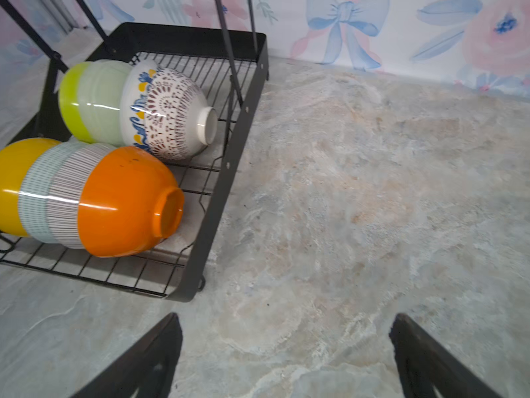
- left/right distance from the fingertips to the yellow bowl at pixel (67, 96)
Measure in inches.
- My estimate is 11 in to the left.
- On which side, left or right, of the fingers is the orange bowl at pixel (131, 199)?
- Left, no doubt.
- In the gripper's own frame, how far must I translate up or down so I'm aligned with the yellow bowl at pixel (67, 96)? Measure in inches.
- Move 3 in up.
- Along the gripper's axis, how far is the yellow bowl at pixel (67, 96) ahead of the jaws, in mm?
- About 229 mm, forward only.
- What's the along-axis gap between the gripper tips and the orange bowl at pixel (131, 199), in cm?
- 13 cm along the approach axis.
